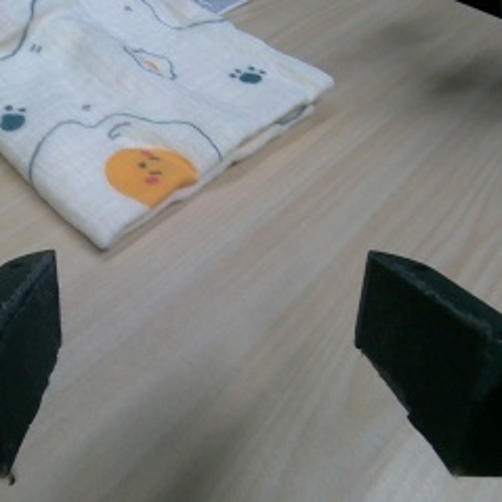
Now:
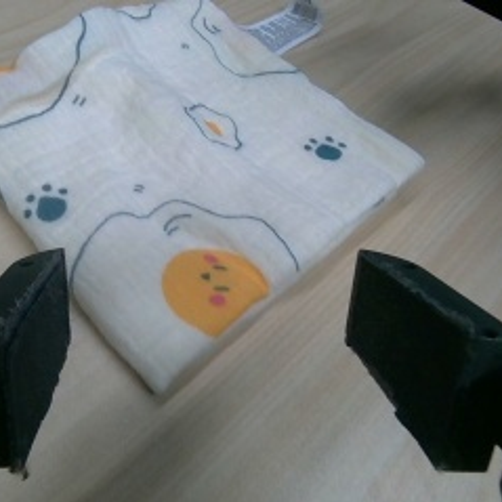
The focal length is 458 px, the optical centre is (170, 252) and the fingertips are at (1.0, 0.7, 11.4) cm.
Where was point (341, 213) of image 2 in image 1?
[259, 117]
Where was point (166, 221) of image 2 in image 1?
[110, 129]
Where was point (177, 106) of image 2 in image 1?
[118, 46]
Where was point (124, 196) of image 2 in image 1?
[74, 111]
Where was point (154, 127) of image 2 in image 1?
[98, 61]
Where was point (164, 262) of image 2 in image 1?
[107, 155]
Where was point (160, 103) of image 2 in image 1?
[103, 44]
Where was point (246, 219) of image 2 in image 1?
[177, 124]
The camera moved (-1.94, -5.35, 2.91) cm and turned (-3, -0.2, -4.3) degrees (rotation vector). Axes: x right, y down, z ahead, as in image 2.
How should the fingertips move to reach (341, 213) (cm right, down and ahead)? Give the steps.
Same point in image 1: (259, 117)
Lens distortion: small
Corrected for the turn = (259, 117) rotated by (3, 0.2, 4.3) degrees = (273, 98)
Parallax in y = 98 - 213 = -115 px
Pixels from centre = 98 - 252 = -154 px
Depth = (focal length * move down - pixels from centre * move ahead) / parallax = (458 * (-5.35) - (-154) * 2.91) / (-115) = (-2450.3 - (-448.14)) / (-115) = -2002.16 / (-115) = 17.4 cm
Right of the camera = (x - centre x) * depth / focal length = (341 - 170) * 17.4 / 458 = 6.5 cm
Down from the camera = (y - centre y) * depth / focal length = (213 - 252) * 17.4 / 458 = -1.5 cm
Offset = (right, down, depth) - fingertips = (6.5, -1.5, 17.4) - (1.0, 0.7, 11.4) = (5.5, -2.2, 6.0) cm
Between the fingers? no
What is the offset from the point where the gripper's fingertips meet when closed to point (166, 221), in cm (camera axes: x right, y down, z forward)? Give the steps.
Same point in image 1: (110, 129)
Lens distortion: small
Corrected for the turn = (110, 129) rotated by (3, 0.2, 4.3) degrees = (121, 99)
Parallax in y = 99 - 221 = -122 px
Pixels from centre = 99 - 252 = -153 px
Depth = (focal length * move down - pixels from centre * move ahead) / parallax = (458 * (-5.35) - (-153) * 2.91) / (-122) = (-2450.3 - (-445.23)) / (-122) = -2005.07 / (-122) = 16.4 cm
Right of the camera = (x - centre x) * depth / focal length = (166 - 170) * 16.4 / 458 = -0.1 cm
Down from the camera = (y - centre y) * depth / focal length = (221 - 252) * 16.4 / 458 = -1.1 cm
Offset = (right, down, depth) - fingertips = (-0.1, -1.1, 16.4) - (1.0, 0.7, 11.4) = (-1.1, -1.8, 5.0) cm
Between the fingers? no
